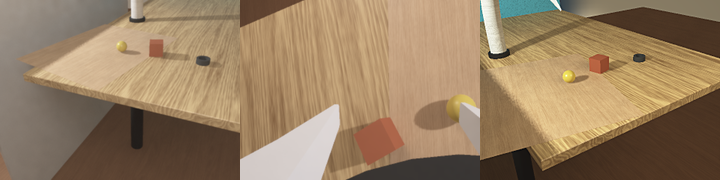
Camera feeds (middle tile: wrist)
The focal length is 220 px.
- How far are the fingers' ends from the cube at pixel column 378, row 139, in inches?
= 9
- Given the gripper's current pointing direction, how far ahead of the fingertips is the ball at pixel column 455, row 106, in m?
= 0.18
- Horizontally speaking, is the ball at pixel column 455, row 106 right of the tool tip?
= Yes
